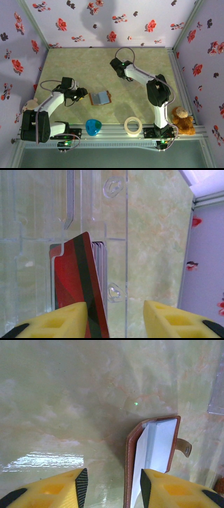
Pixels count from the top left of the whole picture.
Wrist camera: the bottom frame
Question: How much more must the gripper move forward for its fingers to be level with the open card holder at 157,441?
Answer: 8.1cm.

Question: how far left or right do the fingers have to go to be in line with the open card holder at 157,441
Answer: 5.9cm right, more or less.

